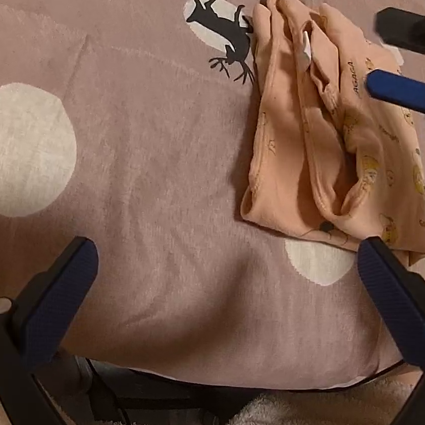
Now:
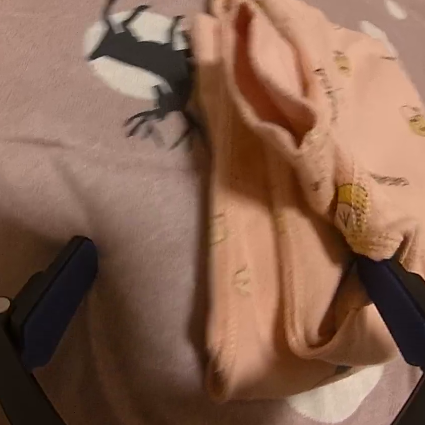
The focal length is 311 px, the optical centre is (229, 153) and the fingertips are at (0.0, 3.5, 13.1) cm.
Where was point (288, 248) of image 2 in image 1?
[310, 138]
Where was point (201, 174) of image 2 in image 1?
[251, 99]
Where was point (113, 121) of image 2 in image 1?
[201, 59]
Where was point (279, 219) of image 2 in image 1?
[306, 124]
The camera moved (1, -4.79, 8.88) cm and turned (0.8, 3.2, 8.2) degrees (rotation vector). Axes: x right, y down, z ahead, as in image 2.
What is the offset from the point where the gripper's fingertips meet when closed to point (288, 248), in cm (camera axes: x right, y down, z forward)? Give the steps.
Same point in image 1: (310, 138)
Lens distortion: small
Corrected for the turn = (310, 138) rotated by (-0.8, -3.2, -8.2) degrees = (289, 132)
Parallax in y = 132 − 248 = -116 px
Pixels from centre = 132 − 153 = -21 px
Depth = (focal length × move down − pixels from centre × move ahead) / parallax = (311 × (-4.79) − (-21) × 8.88) / (-116) = (-1489.69 − (-186.48)) / (-116) = -1303.21 / (-116) = 11.2 cm
Right of the camera ≈ 2.2 cm
Down from the camera ≈ 3.6 cm
From the fingertips = (right, down, depth) − fingertips = (2.2, 3.6, 11.2) − (0.0, 3.5, 13.1) = (2.2, 0.1, -1.9) cm
Would closing now pinch that exact spot? maybe
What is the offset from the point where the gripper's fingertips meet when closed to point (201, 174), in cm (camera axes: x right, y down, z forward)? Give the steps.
Same point in image 1: (251, 99)
Lens distortion: small
Corrected for the turn = (251, 99) rotated by (-0.8, -3.2, -8.2) degrees = (226, 102)
Parallax in y = 102 − 174 = -72 px
Pixels from centre = 102 − 153 = -51 px
Depth = (focal length × move down − pixels from centre × move ahead) / parallax = (311 × (-4.79) − (-51) × 8.88) / (-72) = (-1489.69 − (-452.88)) / (-72) = -1036.81 / (-72) = 14.4 cm
Right of the camera = (x − centre x) × depth / focal length = (201 − 229) × 14.4 / 311 = -1.3 cm
Down from the camera = (y − centre y) × depth / focal length = (174 − 153) × 14.4 / 311 = 1.0 cm
From the fingertips = (right, down, depth) − fingertips = (-1.3, 1.0, 14.4) − (0.0, 3.5, 13.1) = (-1.3, -2.5, 1.3) cm
Would closing now pinch that exact spot? no
